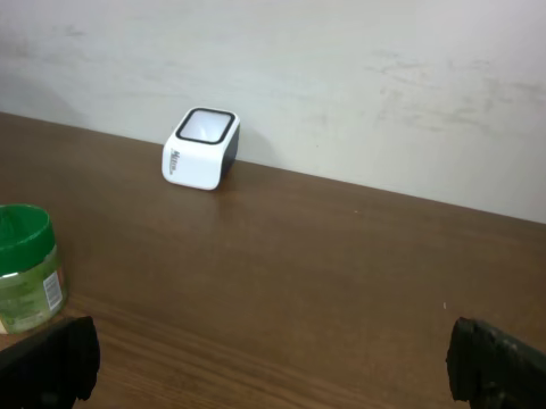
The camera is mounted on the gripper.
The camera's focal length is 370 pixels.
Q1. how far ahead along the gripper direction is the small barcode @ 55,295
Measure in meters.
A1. Roughly 0.171 meters ahead of the tips.

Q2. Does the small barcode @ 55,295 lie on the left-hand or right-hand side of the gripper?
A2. I'd say left.

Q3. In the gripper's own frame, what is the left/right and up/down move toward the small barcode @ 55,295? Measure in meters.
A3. It's 0.177 meters to the left and 0.125 meters down.

